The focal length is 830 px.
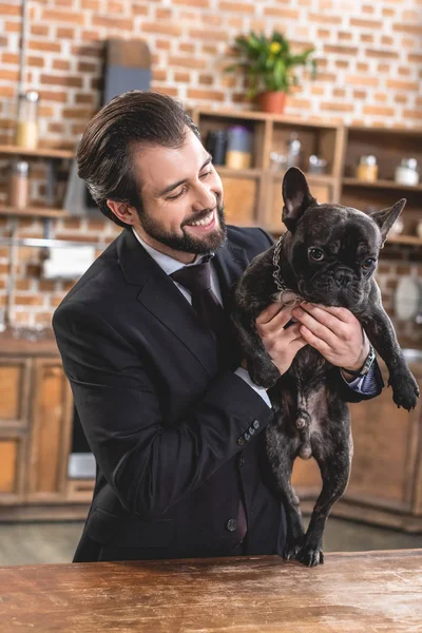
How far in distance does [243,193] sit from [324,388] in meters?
3.15

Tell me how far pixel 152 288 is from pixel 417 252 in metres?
3.94

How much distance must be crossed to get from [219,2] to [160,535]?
3.99 metres

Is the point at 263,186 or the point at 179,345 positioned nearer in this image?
the point at 179,345

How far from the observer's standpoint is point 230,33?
508cm

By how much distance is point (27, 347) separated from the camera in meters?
4.27

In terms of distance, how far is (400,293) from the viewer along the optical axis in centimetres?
527

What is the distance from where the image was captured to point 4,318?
193 inches

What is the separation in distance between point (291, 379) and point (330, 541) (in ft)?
9.10

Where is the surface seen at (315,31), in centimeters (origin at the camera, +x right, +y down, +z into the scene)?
(66, -180, 520)

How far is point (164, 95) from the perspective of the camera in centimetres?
179

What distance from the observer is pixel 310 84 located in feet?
17.3

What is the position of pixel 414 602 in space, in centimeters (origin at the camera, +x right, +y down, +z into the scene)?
(40, 56, 162)

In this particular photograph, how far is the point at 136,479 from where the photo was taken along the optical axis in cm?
166

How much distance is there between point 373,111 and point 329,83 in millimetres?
349

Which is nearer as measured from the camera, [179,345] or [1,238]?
[179,345]

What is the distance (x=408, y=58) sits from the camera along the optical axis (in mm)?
5348

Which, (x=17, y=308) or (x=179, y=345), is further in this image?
(x=17, y=308)

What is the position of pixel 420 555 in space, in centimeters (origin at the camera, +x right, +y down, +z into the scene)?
(48, 55, 189)

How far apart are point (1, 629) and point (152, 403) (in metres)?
0.54

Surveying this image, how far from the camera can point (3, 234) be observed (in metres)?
4.88
